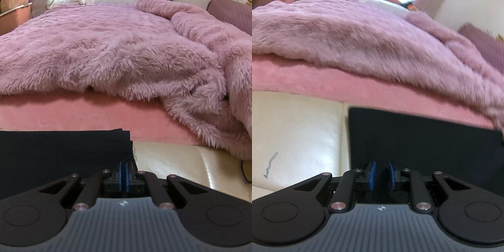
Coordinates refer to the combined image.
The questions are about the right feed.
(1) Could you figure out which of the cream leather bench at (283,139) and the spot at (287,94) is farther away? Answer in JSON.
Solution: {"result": "spot at (287,94)"}
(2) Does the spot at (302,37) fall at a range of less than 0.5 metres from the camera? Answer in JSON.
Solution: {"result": true}
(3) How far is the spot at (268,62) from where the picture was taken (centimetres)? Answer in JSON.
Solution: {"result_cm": 21.6}
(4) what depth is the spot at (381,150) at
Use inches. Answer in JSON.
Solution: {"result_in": 7.5}
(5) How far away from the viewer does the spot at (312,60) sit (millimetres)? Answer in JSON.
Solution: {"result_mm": 247}
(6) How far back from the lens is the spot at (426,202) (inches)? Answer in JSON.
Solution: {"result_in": 2.4}
